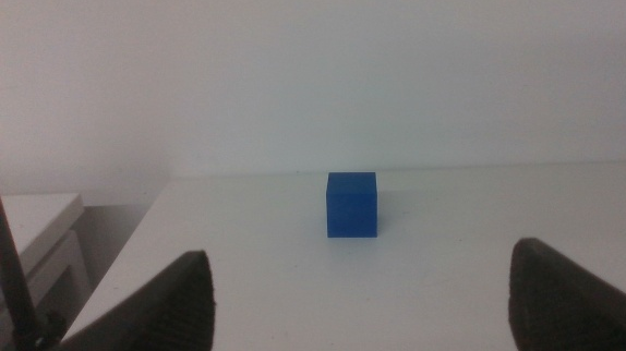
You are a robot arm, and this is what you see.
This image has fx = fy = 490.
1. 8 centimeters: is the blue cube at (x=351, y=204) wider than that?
No.
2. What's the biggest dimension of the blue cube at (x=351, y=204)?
Approx. 7.0 centimeters.
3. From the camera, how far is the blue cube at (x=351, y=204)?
Approx. 48.6 centimeters.
